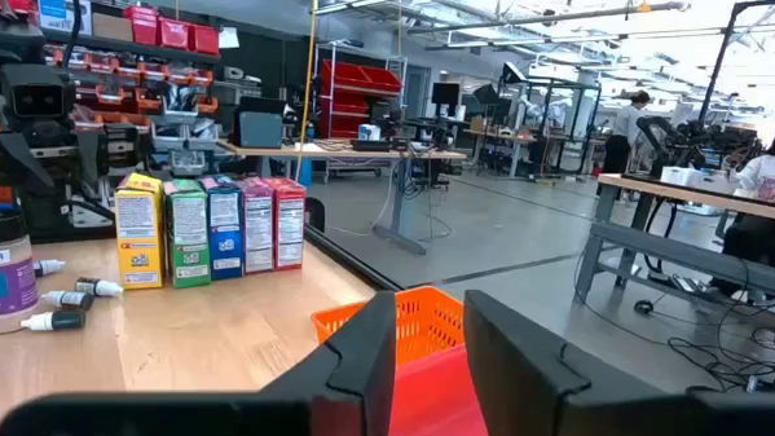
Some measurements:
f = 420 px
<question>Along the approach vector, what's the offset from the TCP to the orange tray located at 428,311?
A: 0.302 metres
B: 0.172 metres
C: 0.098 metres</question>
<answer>A</answer>
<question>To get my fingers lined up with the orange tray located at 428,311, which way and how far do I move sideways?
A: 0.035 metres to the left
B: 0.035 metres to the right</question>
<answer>B</answer>
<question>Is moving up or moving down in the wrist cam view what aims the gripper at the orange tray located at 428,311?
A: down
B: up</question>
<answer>A</answer>
